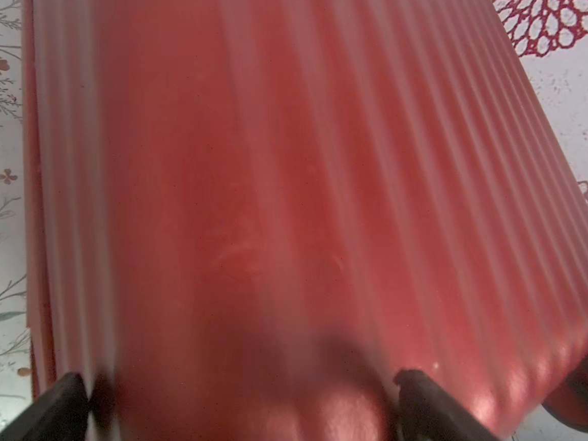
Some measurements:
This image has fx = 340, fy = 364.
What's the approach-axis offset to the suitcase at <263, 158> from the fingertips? 2.9 cm
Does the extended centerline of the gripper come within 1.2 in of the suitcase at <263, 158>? No
